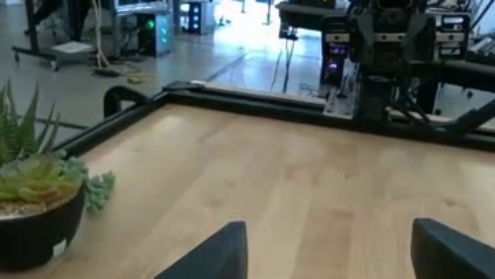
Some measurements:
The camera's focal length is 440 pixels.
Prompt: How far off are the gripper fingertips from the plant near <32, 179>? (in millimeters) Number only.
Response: 294

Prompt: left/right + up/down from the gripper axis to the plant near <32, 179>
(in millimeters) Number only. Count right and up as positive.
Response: -200, -72

